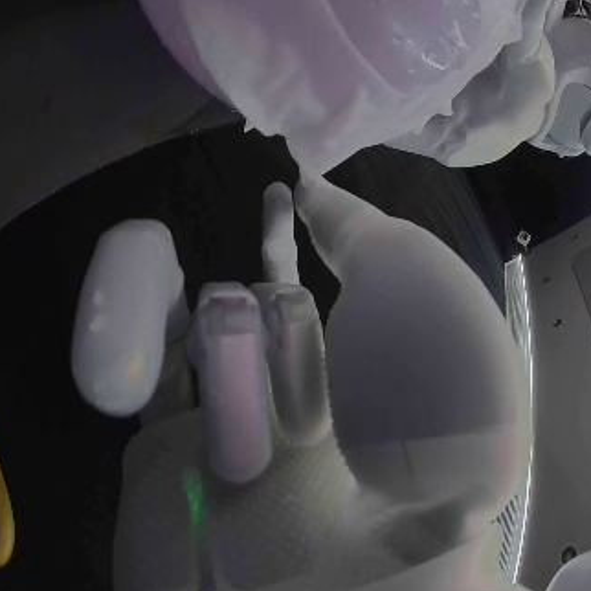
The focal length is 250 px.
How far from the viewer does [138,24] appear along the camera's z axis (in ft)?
0.316

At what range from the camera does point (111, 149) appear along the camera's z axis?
0.156 meters

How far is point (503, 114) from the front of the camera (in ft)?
0.428

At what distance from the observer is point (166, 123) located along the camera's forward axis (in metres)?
0.174

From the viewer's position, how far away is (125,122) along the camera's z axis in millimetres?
147

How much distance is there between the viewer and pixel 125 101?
0.134m

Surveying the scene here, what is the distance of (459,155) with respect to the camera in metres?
0.166

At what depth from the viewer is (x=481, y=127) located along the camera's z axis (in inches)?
5.62

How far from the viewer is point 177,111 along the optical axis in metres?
0.168
